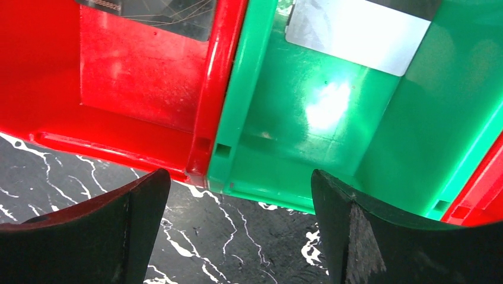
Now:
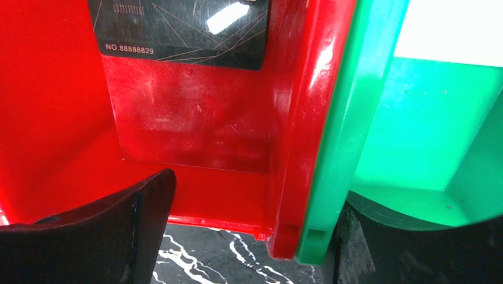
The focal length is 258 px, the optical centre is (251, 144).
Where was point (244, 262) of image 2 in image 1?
[217, 282]
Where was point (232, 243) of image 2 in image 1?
[203, 266]
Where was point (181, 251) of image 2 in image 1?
[165, 278]
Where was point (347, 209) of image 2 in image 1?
on the gripper
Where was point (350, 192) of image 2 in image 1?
on the gripper
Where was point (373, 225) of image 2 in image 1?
on the gripper
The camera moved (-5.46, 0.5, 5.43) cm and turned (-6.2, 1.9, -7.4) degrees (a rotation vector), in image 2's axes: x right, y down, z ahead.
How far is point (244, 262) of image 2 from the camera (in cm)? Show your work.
In image 1: (217, 282)
Lens distortion: small
With the camera's turn undone = (217, 282) rotated by (6.2, -1.9, 7.4) degrees = (195, 243)
Shift in x = 195 - 244 = -49 px
Pixels from centre = 195 - 251 = -56 px
Depth = (focal length * move right - pixels from centre * move ahead) / shift = (258 * (-5.46) - (-56) * 5.43) / (-49) = (-1408.68 - (-304.08)) / (-49) = -1104.6 / (-49) = 22.5 cm
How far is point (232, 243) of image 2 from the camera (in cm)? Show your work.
In image 1: (203, 266)
Lens distortion: small
With the camera's turn undone = (203, 266) rotated by (6.2, -1.9, 7.4) degrees = (183, 227)
Shift in x = 183 - 232 = -49 px
Pixels from centre = 183 - 251 = -68 px
Depth = (focal length * move right - pixels from centre * move ahead) / shift = (258 * (-5.46) - (-68) * 5.43) / (-49) = (-1408.68 - (-369.24)) / (-49) = -1039.44 / (-49) = 21.2 cm
